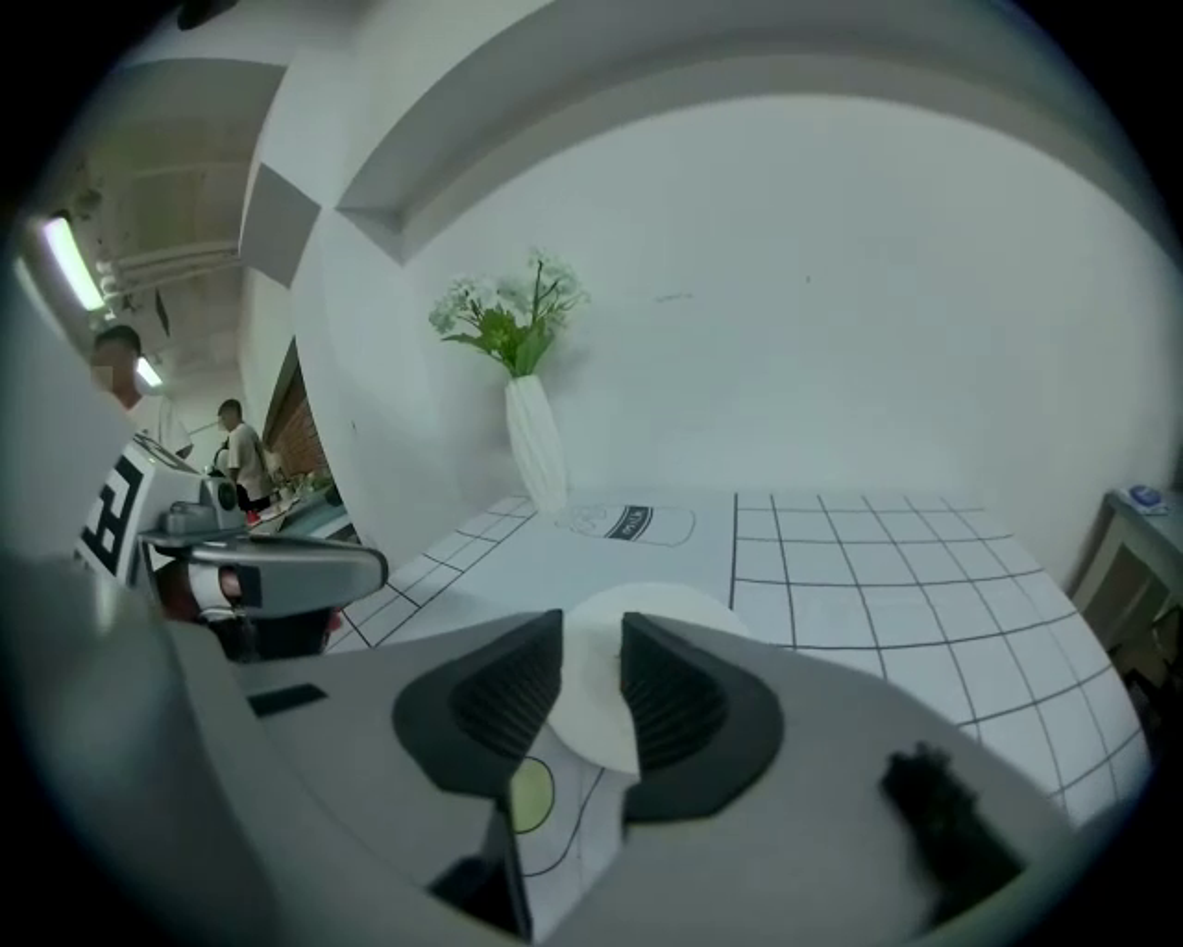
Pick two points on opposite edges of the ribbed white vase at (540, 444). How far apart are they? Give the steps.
Actual span ≈ 7.4 cm
Edges: (512, 452), (561, 440)
Span in pixels = √((561 − 512)² + (452 − 440)²) = 50 px
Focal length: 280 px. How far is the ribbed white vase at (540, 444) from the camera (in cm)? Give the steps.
Distance = focal length × actual span ÷ span in pixels = 280 × 7.4 ÷ 50 = 41.4 cm
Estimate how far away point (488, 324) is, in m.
0.31
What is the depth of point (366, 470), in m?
0.49
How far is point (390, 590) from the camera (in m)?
0.29
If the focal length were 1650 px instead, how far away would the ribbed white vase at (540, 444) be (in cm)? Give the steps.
Distance = focal length × actual span ÷ span in pixels = 1650 × 7.4 ÷ 50 = 244.2 cm
